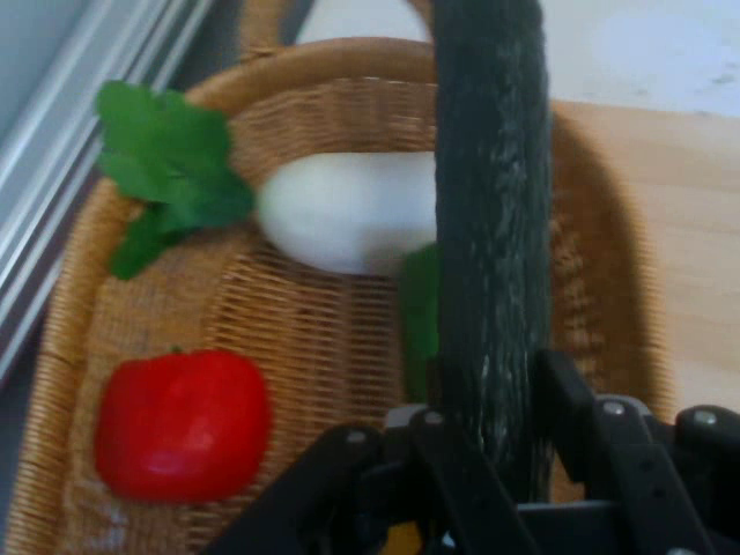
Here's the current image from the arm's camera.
* **the red tomato seen at (180,423) width:** 7 cm
* **shallower of the red tomato seen at (180,423) and the leafy green sprig seen at (168,172):** The red tomato
